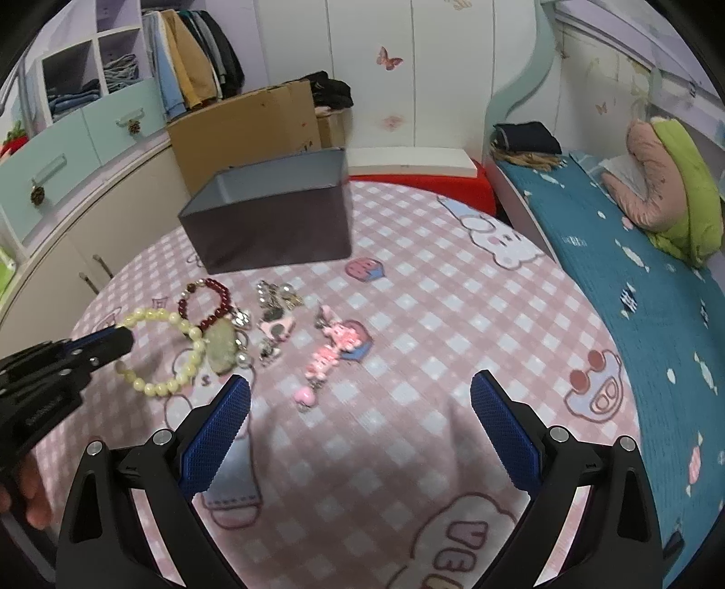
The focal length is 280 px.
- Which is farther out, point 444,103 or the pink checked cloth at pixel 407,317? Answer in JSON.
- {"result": "point 444,103"}
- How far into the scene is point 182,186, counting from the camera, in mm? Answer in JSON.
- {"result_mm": 844}
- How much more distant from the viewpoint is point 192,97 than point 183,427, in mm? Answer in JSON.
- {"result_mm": 645}
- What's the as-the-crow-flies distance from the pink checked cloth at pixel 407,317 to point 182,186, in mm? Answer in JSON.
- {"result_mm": 1053}
